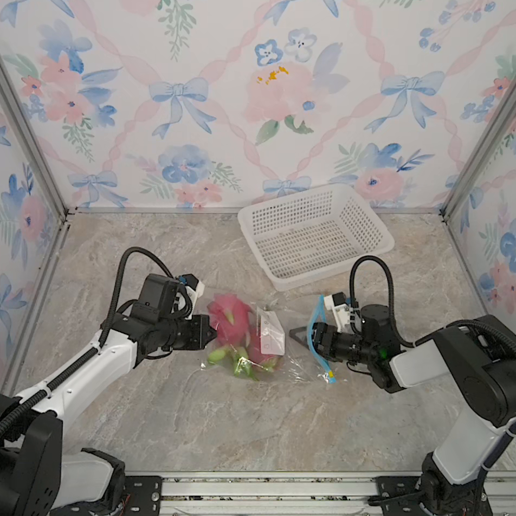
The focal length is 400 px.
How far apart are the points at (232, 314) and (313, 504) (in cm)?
38.8
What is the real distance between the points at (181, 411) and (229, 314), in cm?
22.8
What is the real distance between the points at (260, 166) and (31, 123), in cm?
60.8
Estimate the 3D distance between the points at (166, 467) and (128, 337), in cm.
35.2
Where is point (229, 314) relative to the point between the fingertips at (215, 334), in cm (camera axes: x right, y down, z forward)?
2.7, -3.9, 2.2
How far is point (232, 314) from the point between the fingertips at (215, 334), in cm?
5.9
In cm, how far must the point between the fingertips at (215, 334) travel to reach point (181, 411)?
18.0
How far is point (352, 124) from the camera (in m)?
1.044
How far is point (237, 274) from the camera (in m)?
1.083
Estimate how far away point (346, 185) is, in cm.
117.2
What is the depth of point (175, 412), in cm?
85.6
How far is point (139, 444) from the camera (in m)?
0.818
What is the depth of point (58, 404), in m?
0.459
